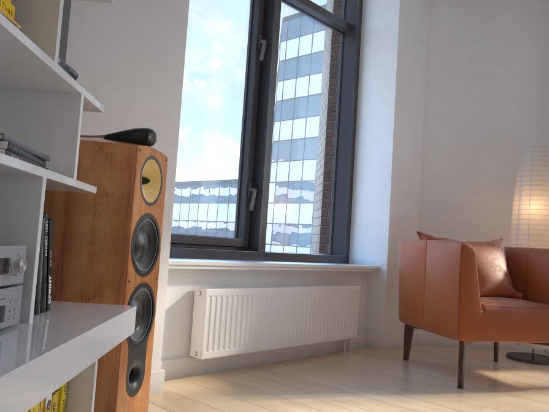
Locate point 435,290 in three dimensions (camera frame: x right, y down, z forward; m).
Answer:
(0.93, 0.49, 3.15)

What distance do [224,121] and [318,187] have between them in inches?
40.7

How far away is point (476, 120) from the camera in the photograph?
4.43m

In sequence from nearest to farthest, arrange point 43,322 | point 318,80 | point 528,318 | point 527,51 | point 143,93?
point 43,322 → point 143,93 → point 528,318 → point 318,80 → point 527,51

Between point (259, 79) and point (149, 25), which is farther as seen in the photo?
point (259, 79)

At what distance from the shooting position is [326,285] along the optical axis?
146 inches

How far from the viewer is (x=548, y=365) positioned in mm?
3761

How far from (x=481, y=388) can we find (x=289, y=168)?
6.16ft

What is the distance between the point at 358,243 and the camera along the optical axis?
4.19m

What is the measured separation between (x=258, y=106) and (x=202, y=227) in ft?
3.01

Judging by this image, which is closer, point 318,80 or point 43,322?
point 43,322

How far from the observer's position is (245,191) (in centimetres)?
353

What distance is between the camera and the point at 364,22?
14.3 feet

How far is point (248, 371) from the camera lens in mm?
3036

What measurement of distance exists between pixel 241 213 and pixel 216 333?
93 centimetres

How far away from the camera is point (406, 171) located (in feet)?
13.8

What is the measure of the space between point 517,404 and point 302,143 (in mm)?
2193

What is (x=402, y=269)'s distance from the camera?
361 centimetres

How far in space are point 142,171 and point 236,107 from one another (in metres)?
1.81

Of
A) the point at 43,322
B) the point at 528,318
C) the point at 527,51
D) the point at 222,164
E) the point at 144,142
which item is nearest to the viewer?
the point at 43,322

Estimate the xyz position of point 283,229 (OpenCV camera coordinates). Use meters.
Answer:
(0.06, 0.17, 3.86)

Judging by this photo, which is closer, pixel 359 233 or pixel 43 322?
pixel 43 322

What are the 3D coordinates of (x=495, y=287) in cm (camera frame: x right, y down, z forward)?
(134, 49, 329)
